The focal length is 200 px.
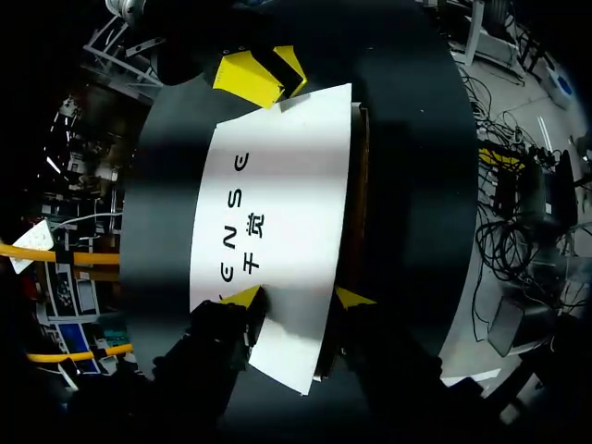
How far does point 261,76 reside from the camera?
0.081 m

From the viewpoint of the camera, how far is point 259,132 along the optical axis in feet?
0.414

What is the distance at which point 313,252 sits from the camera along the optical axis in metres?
0.093

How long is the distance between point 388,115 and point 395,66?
2.78 inches

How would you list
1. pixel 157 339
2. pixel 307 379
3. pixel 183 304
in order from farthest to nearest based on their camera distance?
1. pixel 157 339
2. pixel 183 304
3. pixel 307 379

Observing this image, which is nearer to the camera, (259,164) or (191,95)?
(259,164)

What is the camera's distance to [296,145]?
10.6cm

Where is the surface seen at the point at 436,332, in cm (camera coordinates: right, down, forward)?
(11.0, 9.2, 10.6)

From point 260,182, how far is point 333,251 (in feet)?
0.201

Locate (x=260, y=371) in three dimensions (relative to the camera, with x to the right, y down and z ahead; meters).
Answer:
(-0.041, 0.170, 0.163)

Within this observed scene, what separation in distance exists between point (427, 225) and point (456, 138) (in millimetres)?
81

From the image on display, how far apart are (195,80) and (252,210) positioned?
37.2cm

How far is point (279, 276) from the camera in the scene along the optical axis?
0.101 metres

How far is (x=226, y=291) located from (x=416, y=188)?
0.520 feet

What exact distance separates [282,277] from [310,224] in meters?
0.032

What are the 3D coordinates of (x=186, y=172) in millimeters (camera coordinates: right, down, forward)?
(-158, -63, 240)

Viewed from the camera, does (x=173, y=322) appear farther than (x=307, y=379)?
Yes

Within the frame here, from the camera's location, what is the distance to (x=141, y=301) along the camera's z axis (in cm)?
29.5

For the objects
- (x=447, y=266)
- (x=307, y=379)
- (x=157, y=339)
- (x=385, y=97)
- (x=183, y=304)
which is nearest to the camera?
(x=307, y=379)

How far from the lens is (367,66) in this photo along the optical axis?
0.148 meters

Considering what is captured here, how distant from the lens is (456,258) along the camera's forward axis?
0.355ft

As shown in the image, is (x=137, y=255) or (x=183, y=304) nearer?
(x=183, y=304)

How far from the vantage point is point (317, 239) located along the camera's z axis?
9.2 centimetres
